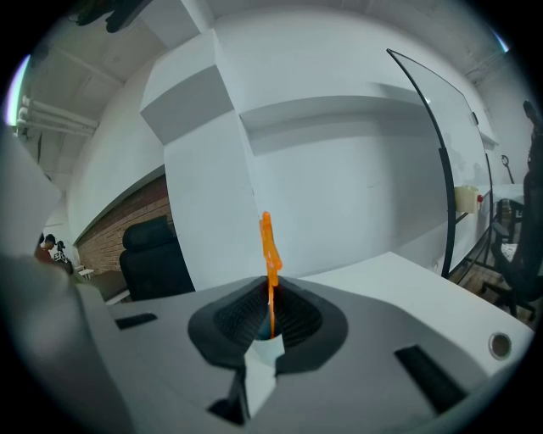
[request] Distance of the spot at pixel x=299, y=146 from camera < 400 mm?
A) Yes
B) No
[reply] B
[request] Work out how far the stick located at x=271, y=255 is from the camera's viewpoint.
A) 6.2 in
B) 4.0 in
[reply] B
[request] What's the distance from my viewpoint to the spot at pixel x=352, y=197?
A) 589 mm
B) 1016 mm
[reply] A
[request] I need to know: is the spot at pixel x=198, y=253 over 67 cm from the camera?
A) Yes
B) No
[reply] B
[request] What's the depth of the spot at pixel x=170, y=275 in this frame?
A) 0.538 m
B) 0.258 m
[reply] A
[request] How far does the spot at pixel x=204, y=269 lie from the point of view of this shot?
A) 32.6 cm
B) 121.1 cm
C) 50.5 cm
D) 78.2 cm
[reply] C
